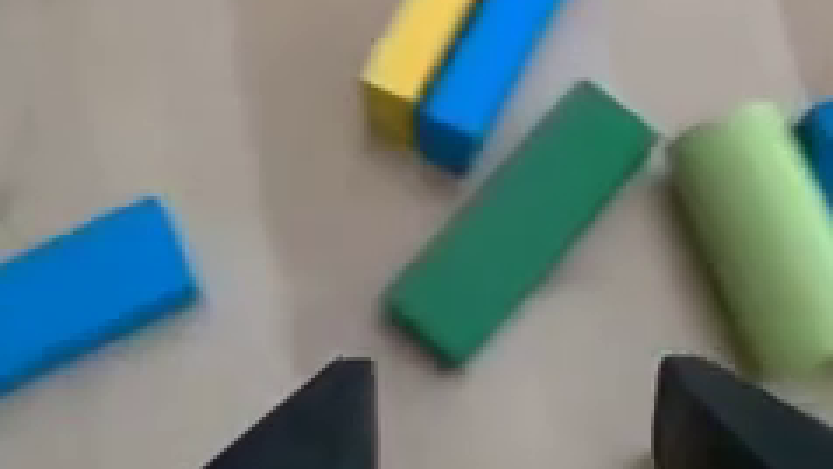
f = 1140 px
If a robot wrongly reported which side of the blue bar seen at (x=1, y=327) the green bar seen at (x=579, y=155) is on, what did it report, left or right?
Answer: left
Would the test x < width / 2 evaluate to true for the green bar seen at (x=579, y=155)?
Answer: no
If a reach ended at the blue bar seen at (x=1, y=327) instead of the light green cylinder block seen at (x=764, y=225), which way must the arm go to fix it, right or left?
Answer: right
